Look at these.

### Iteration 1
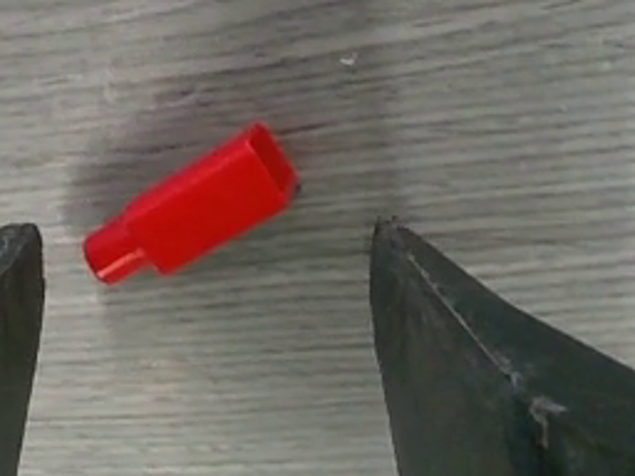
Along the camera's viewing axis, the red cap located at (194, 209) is 5.6 inches out.

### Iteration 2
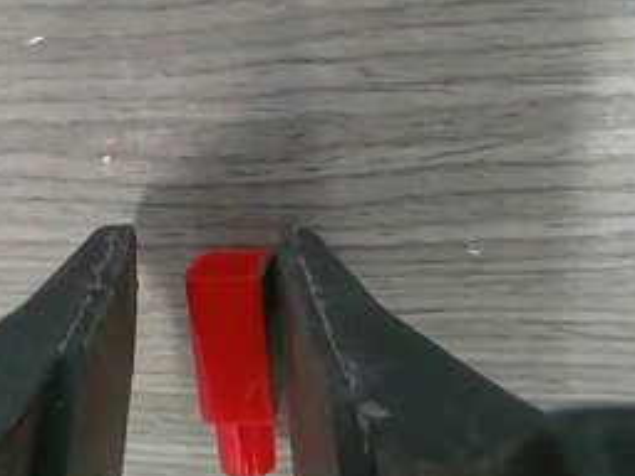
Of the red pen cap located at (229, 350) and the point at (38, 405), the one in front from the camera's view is the point at (38, 405).

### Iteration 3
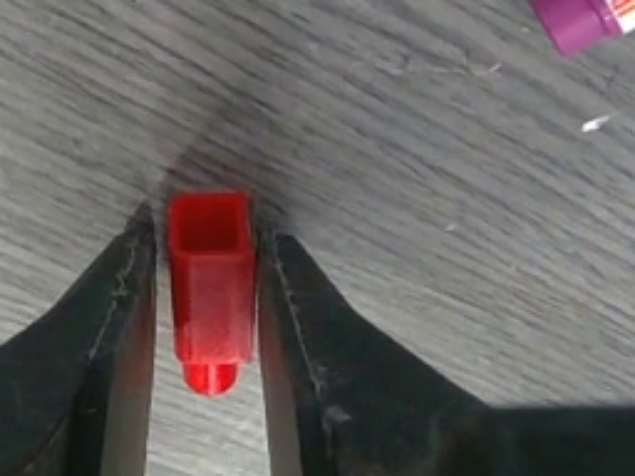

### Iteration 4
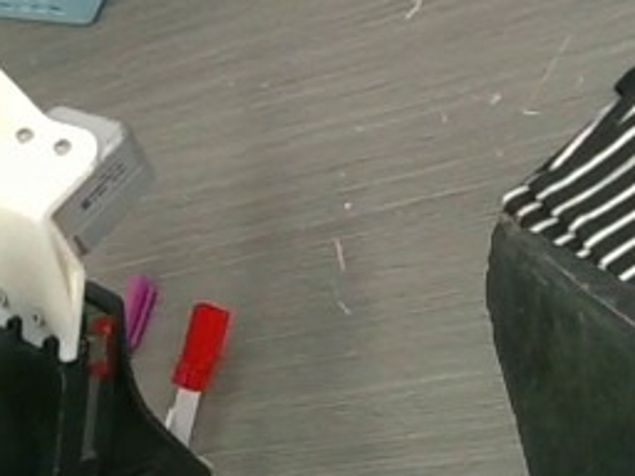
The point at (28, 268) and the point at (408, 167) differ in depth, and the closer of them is the point at (28, 268).
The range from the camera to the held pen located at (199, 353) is 18.3 inches.
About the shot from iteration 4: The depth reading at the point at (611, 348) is 4.2 inches.
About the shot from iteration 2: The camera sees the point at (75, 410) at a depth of 3.4 inches.
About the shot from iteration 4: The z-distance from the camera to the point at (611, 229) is 16.5 inches.
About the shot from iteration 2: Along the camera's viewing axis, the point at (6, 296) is 6.4 inches out.
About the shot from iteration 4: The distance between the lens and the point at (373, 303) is 17.9 inches.
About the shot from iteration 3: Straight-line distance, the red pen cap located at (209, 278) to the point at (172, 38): 1.4 inches.
